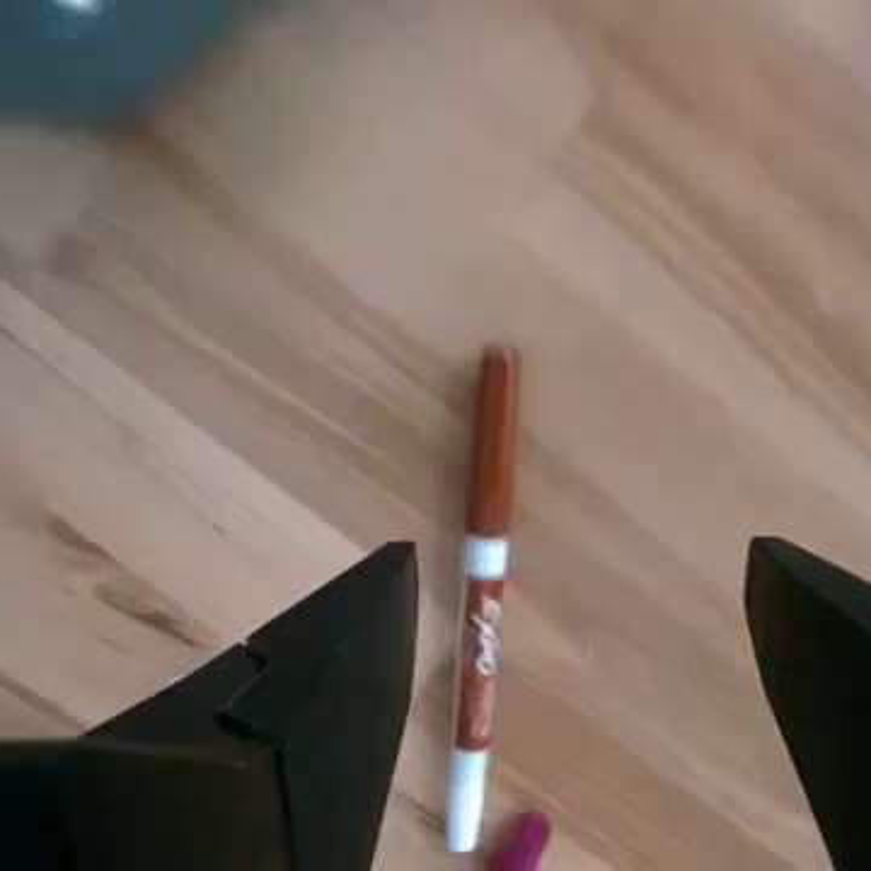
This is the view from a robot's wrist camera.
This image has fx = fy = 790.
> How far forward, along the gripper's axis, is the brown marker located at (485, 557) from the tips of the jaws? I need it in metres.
0.082 m
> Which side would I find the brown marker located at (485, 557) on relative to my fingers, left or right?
left
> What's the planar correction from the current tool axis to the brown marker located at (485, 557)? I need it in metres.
0.019 m left; 0.045 m down
